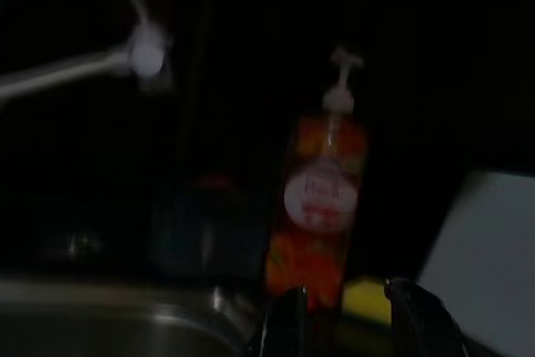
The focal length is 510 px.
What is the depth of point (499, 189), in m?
0.62
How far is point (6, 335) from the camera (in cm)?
49.8
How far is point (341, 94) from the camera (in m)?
0.57
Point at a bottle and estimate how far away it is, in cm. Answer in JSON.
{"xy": [327, 152], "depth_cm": 56.0}
